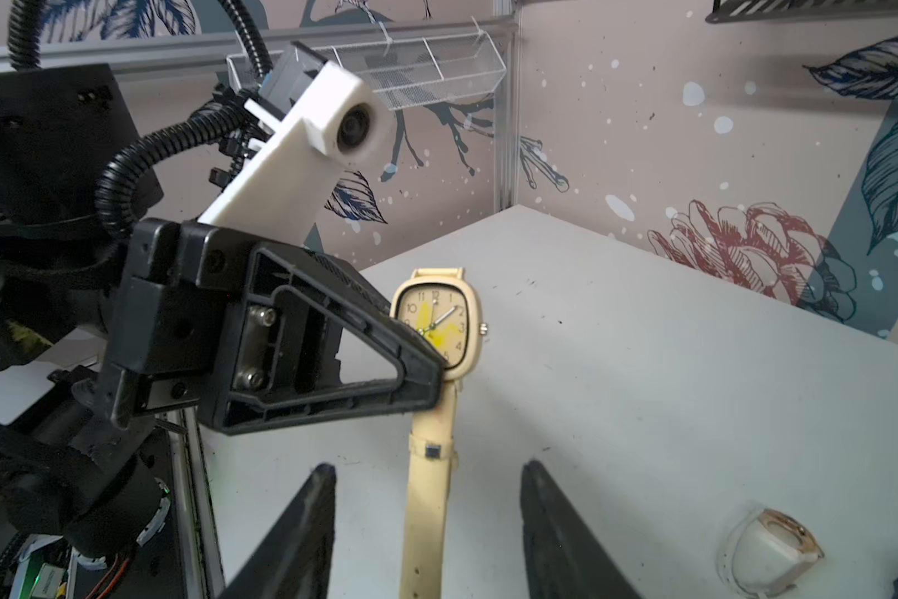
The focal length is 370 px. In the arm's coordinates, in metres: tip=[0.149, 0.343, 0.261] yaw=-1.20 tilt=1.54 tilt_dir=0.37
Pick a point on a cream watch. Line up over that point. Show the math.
Cream watch: at (440, 322)
Spot straight below the gripper: (442, 566)
Gap right in the image ≈ 0.004 m
Gap up in the image ≈ 0.048 m
Image right, in the arm's axes = (cos(yaw), sin(yaw)) = (cos(-1.20), sin(-1.20)) = (0.362, -0.932)
Image up, in the arm's axes = (-sin(yaw), cos(yaw)) = (0.932, 0.362)
Move = gap right × image right + gap up × image up = 0.004 × (0.362, -0.932) + 0.048 × (0.932, 0.362) = (0.046, 0.014) m
New position = tip + move = (0.149, 0.343) + (0.046, 0.014) = (0.195, 0.357) m
Length of the move = √(0.046² + 0.014²) = 0.048 m
Already lined up (within 0.02 m)? 0.048 ≥ 0.02, so no
